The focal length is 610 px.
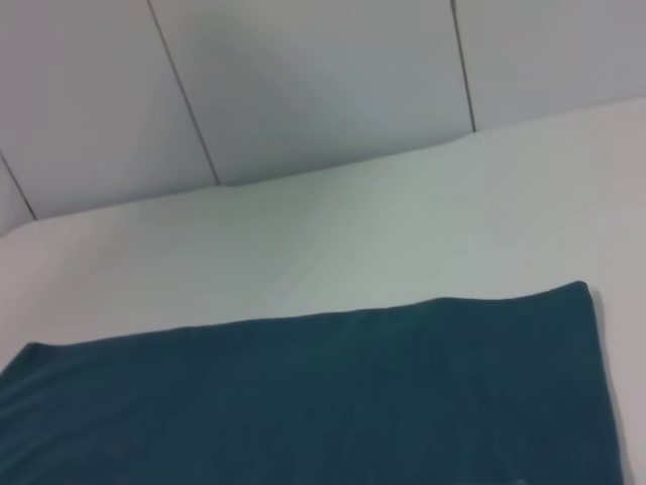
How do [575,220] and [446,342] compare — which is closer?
[446,342]

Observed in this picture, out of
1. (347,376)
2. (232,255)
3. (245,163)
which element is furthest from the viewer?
(245,163)

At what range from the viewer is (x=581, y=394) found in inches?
14.46

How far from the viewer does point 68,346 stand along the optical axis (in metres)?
0.600

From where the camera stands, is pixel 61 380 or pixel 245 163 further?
pixel 245 163

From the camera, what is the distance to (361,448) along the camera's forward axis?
0.375 m

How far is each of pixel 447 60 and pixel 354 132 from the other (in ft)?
0.501

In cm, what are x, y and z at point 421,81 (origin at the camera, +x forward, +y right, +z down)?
(78.3, 11.9, -20.9)

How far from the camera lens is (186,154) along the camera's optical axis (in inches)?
36.42

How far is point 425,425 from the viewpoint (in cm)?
37.7

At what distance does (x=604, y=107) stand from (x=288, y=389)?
0.571 meters

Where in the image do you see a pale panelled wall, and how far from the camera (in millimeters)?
(304, 82), 820 millimeters

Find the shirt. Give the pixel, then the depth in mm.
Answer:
(304, 405), 424 mm

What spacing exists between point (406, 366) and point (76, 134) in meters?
0.746

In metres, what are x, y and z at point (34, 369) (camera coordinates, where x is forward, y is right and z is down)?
(0.572, -0.272, 0.115)

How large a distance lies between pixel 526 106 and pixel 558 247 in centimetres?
33.5

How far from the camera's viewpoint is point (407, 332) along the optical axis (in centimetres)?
46.5

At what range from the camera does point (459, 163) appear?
2.460 feet

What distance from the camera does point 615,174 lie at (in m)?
0.610
